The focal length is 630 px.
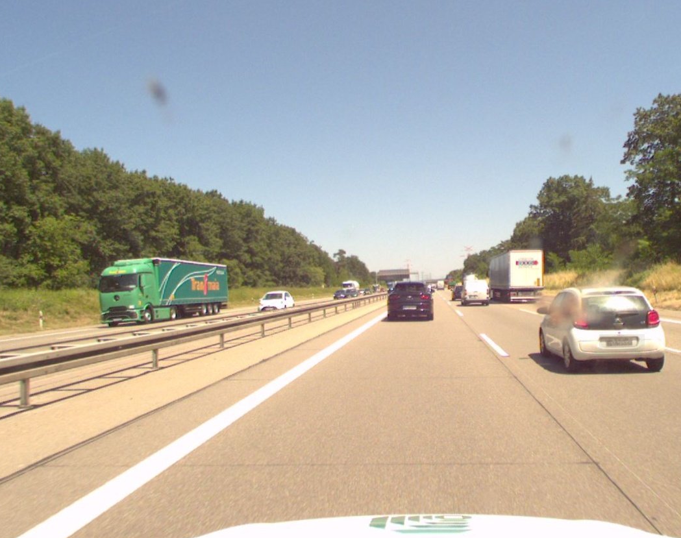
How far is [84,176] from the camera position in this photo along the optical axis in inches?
2977

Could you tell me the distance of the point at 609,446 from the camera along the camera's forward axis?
5.52 m

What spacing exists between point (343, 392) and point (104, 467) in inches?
157

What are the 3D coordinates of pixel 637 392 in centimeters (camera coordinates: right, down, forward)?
(411, 168, 820)

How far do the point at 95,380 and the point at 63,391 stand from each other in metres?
1.14

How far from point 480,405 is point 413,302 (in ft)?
54.8

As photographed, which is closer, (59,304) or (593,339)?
(593,339)

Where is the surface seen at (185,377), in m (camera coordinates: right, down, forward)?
(-2.60, 1.86, 11.30)

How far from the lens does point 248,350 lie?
52.0ft

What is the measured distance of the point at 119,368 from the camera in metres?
13.2

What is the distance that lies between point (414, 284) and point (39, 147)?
169 ft

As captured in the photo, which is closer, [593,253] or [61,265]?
[61,265]

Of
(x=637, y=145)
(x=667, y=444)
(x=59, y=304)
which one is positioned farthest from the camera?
(x=637, y=145)

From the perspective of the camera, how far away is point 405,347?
15.5 metres

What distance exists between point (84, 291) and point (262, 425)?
5526cm

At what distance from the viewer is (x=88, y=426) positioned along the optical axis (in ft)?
24.4

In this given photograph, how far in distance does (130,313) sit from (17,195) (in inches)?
1107

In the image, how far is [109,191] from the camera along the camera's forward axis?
79623mm

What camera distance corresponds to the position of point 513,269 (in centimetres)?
4439

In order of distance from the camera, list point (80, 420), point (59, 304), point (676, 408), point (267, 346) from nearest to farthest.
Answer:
1. point (676, 408)
2. point (80, 420)
3. point (267, 346)
4. point (59, 304)

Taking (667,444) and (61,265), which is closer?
(667,444)

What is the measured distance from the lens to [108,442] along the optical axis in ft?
21.3

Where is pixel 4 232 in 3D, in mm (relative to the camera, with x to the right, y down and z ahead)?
(-28600, -3122, 58635)
